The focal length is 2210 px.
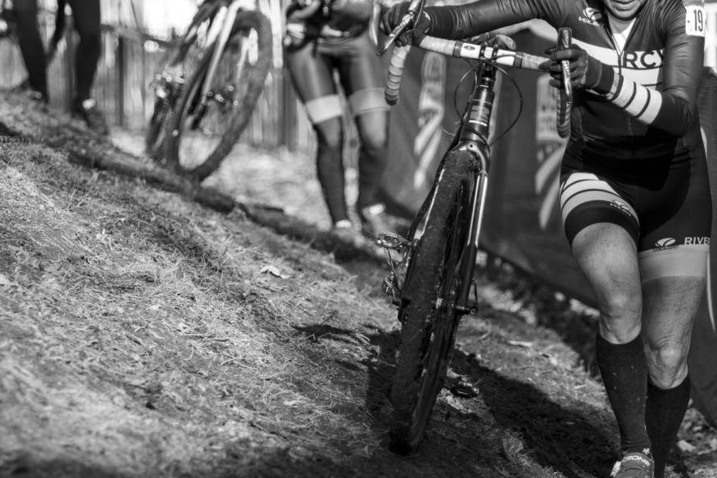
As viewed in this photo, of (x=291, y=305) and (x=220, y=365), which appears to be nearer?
(x=220, y=365)

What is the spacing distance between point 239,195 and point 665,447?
1004cm

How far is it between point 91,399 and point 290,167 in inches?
662

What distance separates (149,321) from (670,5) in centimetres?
262

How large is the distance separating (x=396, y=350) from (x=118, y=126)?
1406 centimetres

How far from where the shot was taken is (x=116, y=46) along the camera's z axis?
25.1 metres

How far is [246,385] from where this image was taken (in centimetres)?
900

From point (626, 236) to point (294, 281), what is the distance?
386cm

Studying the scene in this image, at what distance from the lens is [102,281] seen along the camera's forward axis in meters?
9.81

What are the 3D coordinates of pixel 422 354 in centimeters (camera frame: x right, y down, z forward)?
(24, 43, 821)

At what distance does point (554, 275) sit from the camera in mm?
14791

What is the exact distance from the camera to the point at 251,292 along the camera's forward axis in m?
11.2

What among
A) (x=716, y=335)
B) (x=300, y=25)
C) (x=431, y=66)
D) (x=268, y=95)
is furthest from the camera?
(x=268, y=95)

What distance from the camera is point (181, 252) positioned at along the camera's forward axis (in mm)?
11250

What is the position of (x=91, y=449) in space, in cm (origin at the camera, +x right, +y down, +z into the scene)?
(-87, 69, 725)

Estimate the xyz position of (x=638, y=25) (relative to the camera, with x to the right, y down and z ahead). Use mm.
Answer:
(1102, -840, 8680)

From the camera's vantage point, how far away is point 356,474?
802 cm

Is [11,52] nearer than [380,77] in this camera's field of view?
No

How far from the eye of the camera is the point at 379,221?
15718 millimetres

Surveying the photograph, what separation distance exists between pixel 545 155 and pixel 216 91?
90.0 inches

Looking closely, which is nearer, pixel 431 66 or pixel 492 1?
pixel 492 1

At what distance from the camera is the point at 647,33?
28.4 feet

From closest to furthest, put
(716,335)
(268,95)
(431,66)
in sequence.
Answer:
(716,335) → (431,66) → (268,95)
